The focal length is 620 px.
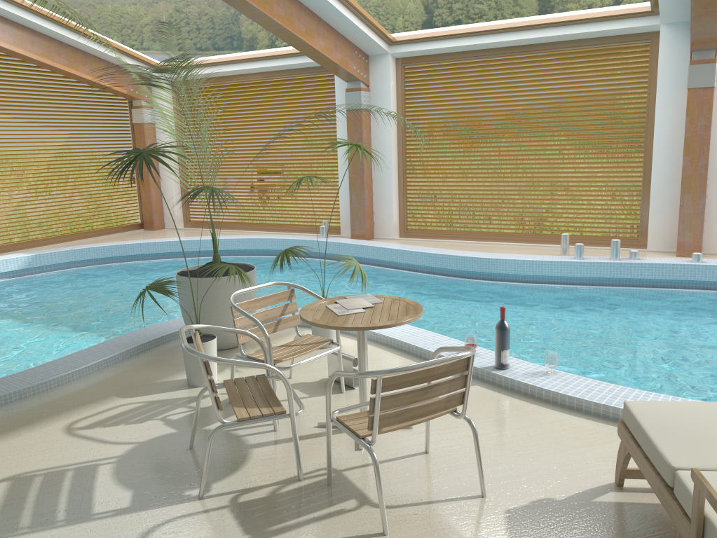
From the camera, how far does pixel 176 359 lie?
4.97 meters

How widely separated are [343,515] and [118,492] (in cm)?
114

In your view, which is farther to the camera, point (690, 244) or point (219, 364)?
point (690, 244)

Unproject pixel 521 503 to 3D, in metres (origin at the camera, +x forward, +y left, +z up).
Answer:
(2.85, -0.75, -1.08)

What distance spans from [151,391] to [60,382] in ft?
2.36

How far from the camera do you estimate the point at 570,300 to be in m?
7.33

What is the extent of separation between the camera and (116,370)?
4.75 meters

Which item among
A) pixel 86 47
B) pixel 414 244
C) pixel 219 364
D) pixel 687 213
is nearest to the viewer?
pixel 219 364

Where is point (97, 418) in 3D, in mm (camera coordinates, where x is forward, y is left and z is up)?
(3913, 1646, -942)

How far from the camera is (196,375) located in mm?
4349

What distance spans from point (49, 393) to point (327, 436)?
2434 millimetres

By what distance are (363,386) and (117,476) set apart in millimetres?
1385

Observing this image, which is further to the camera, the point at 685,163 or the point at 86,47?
the point at 86,47

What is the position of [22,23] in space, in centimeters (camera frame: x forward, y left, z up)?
(1012, 548, 400)

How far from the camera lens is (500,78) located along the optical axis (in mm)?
9769

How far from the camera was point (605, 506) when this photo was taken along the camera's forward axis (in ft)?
9.21

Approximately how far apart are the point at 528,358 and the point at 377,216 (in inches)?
224

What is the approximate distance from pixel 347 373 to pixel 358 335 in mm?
826

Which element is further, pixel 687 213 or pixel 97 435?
pixel 687 213

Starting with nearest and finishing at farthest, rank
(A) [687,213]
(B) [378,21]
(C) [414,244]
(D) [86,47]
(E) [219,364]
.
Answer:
(E) [219,364], (A) [687,213], (C) [414,244], (D) [86,47], (B) [378,21]

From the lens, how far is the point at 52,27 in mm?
10300

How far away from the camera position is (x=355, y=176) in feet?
34.4

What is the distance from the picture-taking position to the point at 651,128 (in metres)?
8.71
